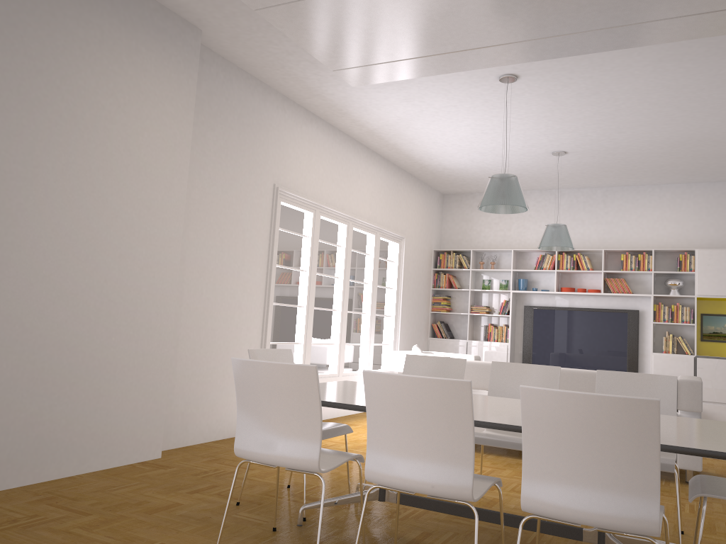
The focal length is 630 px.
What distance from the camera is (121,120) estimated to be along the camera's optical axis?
4.54m

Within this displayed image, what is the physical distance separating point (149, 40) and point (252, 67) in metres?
1.35

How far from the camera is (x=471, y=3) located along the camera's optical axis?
13.9ft

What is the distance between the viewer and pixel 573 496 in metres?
2.25

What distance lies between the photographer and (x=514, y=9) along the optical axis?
4287 millimetres

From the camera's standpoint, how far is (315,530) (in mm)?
3388

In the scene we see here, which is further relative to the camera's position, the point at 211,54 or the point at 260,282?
the point at 260,282

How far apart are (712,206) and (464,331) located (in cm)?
409

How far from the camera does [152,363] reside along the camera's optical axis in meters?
4.81

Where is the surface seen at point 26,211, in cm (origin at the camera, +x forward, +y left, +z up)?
(389, 208, 29)

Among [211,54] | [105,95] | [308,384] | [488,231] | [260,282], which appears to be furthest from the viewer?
[488,231]

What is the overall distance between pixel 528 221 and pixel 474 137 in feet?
9.72

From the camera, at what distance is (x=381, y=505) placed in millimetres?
3958

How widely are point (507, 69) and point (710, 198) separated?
199 inches

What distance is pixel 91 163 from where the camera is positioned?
432cm

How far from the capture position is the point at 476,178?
31.7ft

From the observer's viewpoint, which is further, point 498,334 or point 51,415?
point 498,334

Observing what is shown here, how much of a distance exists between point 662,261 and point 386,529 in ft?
23.6

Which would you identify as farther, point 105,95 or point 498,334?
point 498,334

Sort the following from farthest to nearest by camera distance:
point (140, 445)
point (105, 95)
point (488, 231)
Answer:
point (488, 231)
point (140, 445)
point (105, 95)

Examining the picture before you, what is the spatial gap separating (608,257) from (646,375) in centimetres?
583

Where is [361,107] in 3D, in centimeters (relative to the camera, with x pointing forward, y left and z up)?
(688, 2, 166)

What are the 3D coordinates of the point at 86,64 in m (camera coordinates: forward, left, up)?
(4.28, 1.88, 1.32)
